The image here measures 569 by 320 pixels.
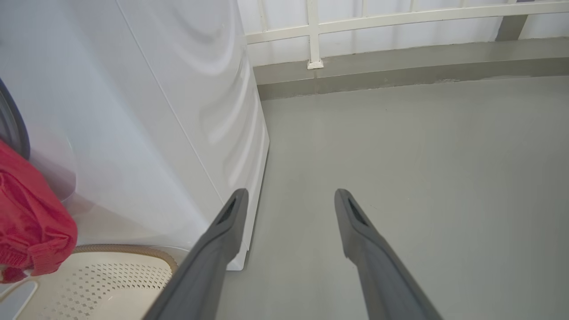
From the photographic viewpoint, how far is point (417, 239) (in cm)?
46.3

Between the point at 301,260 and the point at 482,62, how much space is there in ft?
3.560

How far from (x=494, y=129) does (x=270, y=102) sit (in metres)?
0.835

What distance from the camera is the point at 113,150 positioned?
0.224 metres

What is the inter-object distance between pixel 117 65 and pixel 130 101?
0.095ft

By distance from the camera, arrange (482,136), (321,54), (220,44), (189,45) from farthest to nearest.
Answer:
(321,54) → (482,136) → (220,44) → (189,45)

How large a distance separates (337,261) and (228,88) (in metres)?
0.413

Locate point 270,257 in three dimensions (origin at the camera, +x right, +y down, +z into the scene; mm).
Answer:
(-28, 176, 486)

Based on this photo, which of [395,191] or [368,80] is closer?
[395,191]

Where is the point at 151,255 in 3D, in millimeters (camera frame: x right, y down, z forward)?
(-222, 131, 367)

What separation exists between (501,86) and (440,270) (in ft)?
2.950

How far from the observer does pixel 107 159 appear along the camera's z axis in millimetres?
234

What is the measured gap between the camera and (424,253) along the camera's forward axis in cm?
44.0

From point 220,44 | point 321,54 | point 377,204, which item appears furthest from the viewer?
point 321,54

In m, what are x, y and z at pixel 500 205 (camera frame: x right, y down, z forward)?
(0.503, 0.062, 0.486)

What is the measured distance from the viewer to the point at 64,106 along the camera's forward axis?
0.189m

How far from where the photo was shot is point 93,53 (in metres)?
0.159

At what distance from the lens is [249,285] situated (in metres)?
0.450

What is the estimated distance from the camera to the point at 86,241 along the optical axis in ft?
1.272

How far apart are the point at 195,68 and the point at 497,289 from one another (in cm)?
62.0

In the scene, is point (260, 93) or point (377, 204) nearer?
point (377, 204)

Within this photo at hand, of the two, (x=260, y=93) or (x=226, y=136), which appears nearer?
(x=226, y=136)

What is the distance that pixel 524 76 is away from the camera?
2.821 feet
